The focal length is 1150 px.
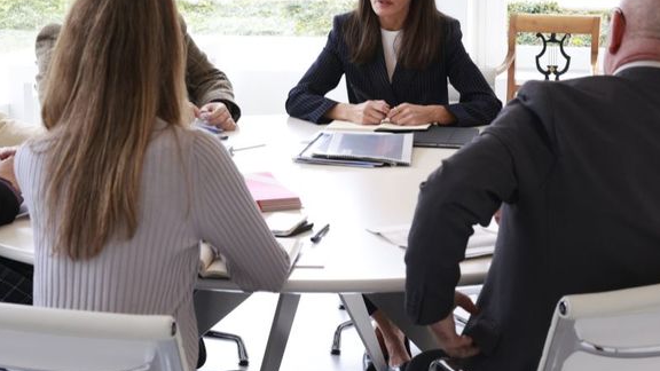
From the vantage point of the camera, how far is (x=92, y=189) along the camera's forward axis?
1853mm

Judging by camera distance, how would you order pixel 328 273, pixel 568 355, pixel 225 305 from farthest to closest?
pixel 225 305
pixel 328 273
pixel 568 355

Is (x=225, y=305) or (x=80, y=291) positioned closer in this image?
(x=80, y=291)

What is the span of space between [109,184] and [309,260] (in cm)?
49

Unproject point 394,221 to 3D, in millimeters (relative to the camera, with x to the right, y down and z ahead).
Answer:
(141, 79, 2500)

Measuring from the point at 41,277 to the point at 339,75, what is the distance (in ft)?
7.67

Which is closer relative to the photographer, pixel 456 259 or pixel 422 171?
pixel 456 259

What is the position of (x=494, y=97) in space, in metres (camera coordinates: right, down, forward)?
(0.56, -0.30, 3.92)

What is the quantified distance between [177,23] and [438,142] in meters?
1.58

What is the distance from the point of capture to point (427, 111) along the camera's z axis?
3.73 meters

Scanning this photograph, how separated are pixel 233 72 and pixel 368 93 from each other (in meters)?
2.34

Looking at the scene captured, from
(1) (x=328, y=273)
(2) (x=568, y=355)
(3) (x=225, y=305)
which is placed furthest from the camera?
(3) (x=225, y=305)

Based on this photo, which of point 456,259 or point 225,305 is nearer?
point 456,259

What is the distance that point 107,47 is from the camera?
1887 mm

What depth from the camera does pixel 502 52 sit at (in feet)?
21.5

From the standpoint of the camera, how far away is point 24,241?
7.57ft

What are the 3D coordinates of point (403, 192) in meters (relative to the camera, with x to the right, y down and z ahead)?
(0.18, 0.02, 2.76)

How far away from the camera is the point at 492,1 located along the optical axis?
21.3 feet

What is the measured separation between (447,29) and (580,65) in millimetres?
2730

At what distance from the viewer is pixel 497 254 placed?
1.92 meters

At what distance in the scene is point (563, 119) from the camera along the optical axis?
1778 mm

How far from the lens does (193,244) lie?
196cm

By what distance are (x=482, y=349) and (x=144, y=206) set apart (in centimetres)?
61
